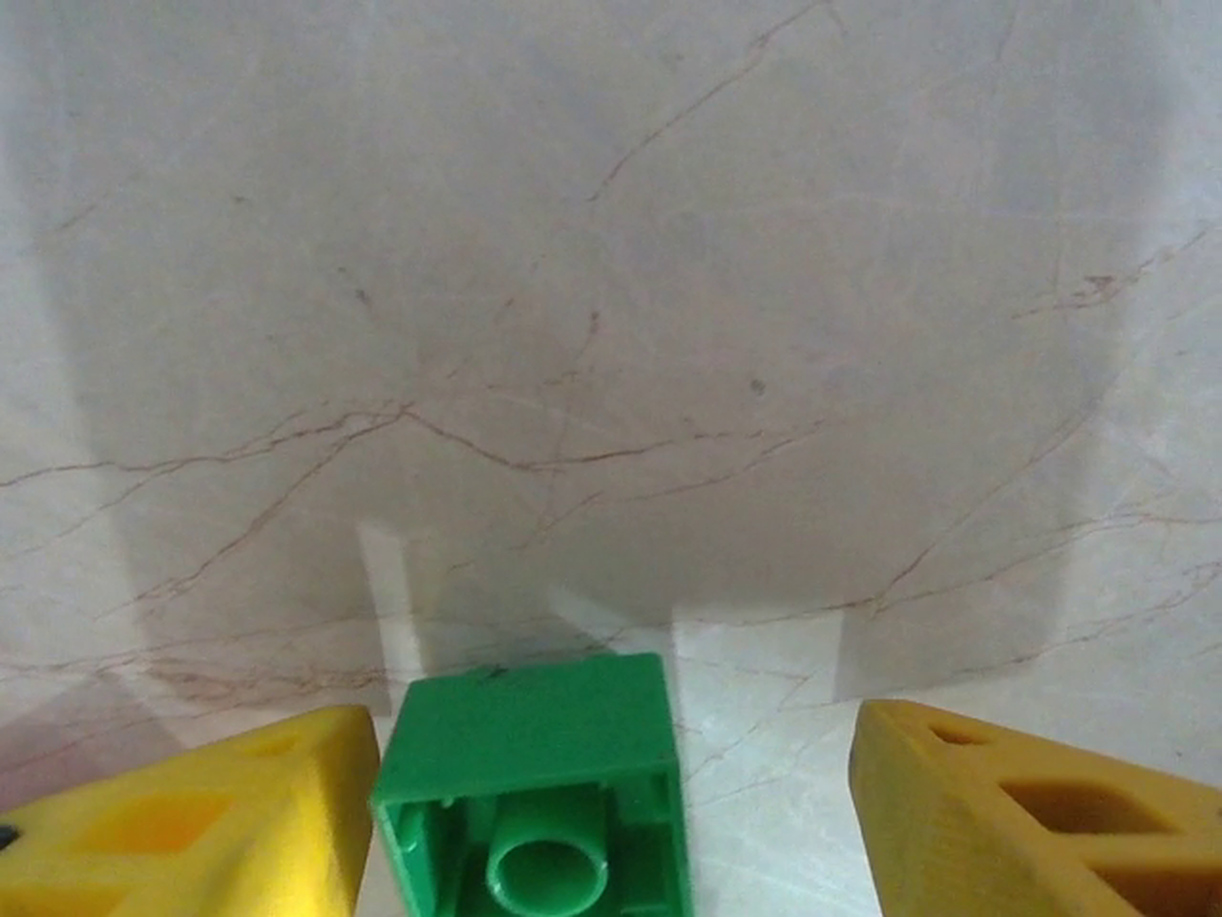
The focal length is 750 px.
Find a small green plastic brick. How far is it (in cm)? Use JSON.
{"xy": [527, 801], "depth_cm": 8.2}
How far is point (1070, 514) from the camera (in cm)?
9.2
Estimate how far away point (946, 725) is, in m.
0.08
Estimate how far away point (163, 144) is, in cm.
7.5
